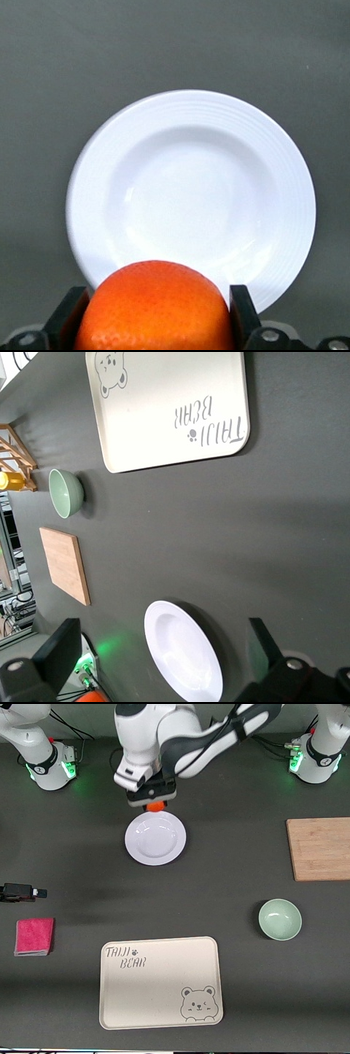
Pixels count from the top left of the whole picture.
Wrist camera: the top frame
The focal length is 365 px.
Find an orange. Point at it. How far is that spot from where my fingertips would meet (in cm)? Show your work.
Where the fingertips would meet: pixel (160, 317), depth ≈ 16.4 cm
Orange: pixel (153, 331), depth ≈ 12.2 cm
Ahead = object depth - fingertip depth = 12.2 - 16.4 = -4.2 cm
Right of the fingertips ≈ 0.0 cm
Down from the fingertips ≈ -1.1 cm
Distance = √(ahead² + right² + down²) = √((-4.2)² + 0.0² + (-1.1)²) = 4.3 cm
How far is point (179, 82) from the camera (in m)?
0.351
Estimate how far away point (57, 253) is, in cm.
37.4
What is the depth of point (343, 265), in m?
0.367
